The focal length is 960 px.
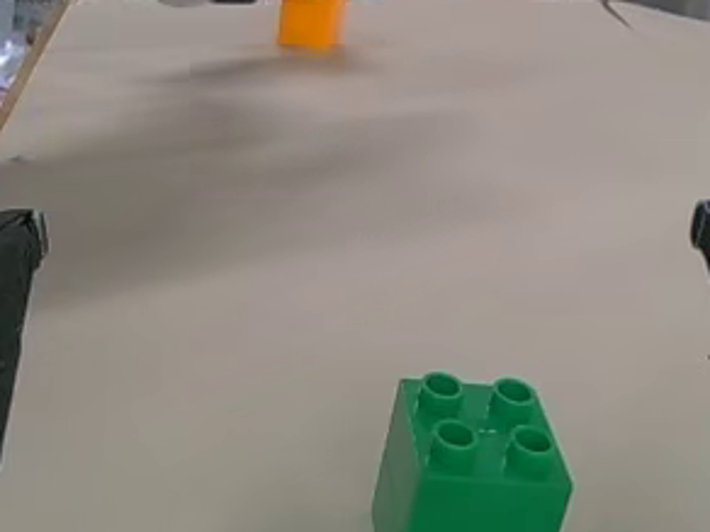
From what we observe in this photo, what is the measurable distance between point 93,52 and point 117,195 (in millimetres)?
161

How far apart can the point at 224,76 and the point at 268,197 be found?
13.4 centimetres

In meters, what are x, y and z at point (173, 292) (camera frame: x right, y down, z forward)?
(-0.056, 0.008, 0.297)

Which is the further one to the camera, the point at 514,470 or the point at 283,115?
the point at 283,115

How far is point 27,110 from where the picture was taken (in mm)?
395

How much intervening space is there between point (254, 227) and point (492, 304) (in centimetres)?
8.8

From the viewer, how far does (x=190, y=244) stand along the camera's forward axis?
325mm

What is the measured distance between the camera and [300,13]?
53.0 cm

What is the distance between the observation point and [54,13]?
525mm

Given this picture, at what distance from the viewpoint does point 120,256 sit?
0.309 m

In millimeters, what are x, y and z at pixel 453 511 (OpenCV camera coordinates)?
(19, 48, 195)

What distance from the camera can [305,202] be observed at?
0.365 meters

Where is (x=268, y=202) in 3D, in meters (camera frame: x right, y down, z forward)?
(-0.032, -0.024, 0.360)

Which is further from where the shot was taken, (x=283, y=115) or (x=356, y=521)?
(x=283, y=115)

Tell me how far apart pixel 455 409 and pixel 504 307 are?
0.117 meters

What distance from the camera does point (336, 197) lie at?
1.225ft

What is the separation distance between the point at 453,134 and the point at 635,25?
318 mm

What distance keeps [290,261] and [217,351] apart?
0.059 metres

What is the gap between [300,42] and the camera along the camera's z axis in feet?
1.759

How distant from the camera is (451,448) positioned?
193mm
